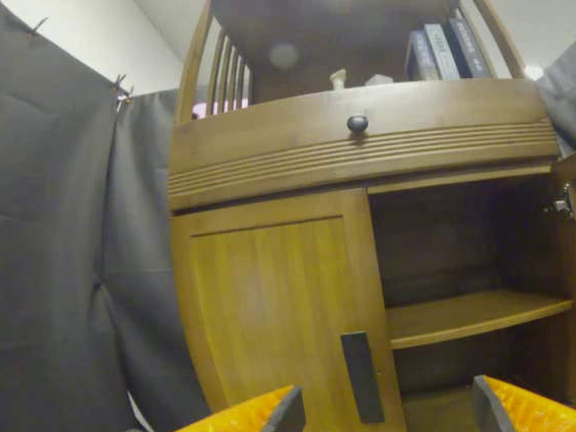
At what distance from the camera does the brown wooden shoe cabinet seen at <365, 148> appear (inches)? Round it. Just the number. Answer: 16
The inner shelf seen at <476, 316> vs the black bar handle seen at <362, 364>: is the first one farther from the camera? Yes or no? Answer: yes
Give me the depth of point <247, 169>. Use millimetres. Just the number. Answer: 447
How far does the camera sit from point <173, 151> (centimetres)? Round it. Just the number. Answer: 49
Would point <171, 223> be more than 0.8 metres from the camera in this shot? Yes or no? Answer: no
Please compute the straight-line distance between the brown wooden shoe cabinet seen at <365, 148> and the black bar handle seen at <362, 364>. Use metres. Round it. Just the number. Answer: 0.31
